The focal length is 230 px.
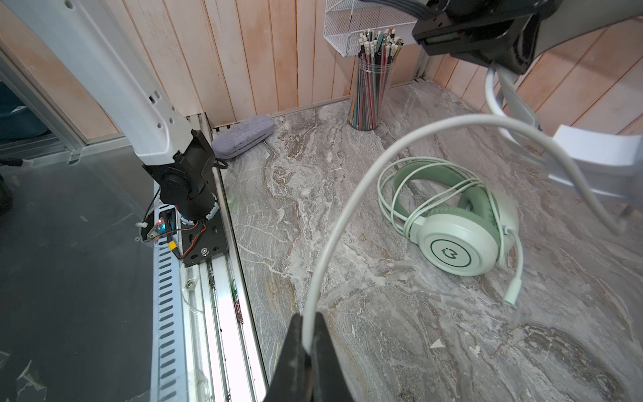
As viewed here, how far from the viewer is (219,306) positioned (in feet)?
1.09

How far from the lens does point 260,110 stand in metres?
0.69

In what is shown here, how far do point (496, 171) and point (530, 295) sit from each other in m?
0.26

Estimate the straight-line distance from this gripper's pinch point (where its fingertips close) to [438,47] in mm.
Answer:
244

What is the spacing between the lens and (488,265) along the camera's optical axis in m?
0.29

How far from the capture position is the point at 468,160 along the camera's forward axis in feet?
1.68

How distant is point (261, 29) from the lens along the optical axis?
1.794ft

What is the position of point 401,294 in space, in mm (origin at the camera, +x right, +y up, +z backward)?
(145, -138, -338)

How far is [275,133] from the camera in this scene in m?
0.57

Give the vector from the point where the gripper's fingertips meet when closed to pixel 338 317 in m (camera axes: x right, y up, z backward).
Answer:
(0.048, -0.110, -0.226)

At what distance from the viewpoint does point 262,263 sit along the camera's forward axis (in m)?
0.37

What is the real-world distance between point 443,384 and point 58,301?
54.4 centimetres

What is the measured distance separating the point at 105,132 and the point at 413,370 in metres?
0.78

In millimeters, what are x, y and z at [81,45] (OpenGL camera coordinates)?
(-200, 126, -200)

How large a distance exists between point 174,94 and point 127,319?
0.48 meters

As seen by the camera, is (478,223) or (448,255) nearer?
(478,223)

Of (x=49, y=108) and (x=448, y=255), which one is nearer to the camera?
(x=448, y=255)

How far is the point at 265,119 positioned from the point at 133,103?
0.34m

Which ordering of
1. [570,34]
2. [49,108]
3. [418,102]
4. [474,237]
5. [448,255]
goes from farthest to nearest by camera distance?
[418,102] > [49,108] > [448,255] > [474,237] > [570,34]

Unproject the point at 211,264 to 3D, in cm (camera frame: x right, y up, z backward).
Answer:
(-15.8, -10.7, -37.6)

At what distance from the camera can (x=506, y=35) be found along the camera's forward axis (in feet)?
0.54

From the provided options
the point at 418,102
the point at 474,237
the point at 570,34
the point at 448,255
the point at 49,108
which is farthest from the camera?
the point at 418,102

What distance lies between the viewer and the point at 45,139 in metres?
0.56

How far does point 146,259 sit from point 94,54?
0.932ft

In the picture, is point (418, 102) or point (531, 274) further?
point (418, 102)

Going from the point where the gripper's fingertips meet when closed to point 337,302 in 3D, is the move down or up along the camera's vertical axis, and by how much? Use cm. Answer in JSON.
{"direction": "down", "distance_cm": 9.6}

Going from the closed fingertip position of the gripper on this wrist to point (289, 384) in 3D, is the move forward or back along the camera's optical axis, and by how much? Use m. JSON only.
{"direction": "back", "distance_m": 0.034}
